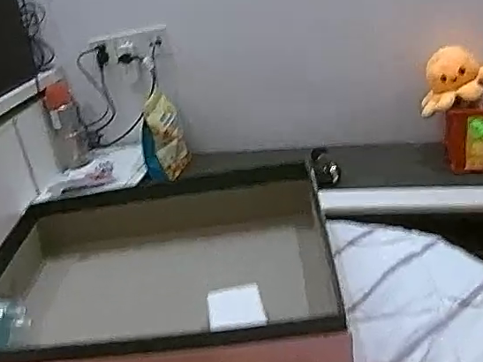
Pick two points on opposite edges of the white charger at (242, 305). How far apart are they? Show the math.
Real size ≈ 3.8 cm
Edge pixels: (208, 311), (262, 303)
Apparent size = √((262 − 208)² + (311 − 303)²) = 55 px
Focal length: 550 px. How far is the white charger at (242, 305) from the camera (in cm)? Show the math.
Depth = focal length × real size / apparent size = 550 × 3.8 / 55 = 38.0 cm
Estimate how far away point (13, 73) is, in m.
1.410
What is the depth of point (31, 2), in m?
1.460
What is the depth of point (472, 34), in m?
1.201
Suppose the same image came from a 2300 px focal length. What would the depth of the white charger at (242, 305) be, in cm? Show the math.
Depth = focal length × real size / apparent size = 2300 × 3.8 / 55 = 158.9 cm
